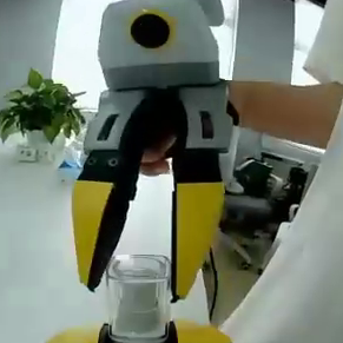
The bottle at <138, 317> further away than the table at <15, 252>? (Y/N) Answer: N
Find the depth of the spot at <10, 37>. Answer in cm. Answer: 196.6 cm
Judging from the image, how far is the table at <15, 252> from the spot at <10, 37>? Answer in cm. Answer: 267.7 cm
